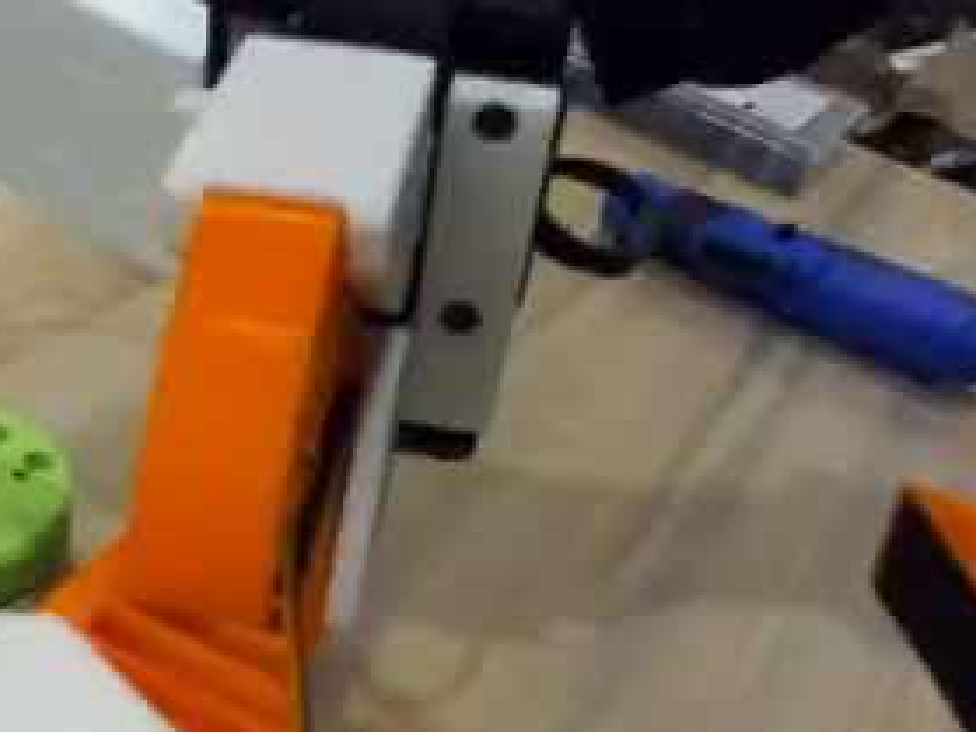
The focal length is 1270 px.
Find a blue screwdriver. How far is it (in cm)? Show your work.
Location: (886, 309)
Opposite edges: (812, 332), (846, 251)
Size in pixels = √((846 − 812)² + (332 − 251)²) = 88 px
Real size ≈ 4.1 cm
Depth = focal length × real size ÷ size in pixels = 1270 × 4.1 ÷ 88 = 59.2 cm
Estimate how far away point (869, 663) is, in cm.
44.5
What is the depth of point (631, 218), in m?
0.652
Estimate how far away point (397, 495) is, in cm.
46.4
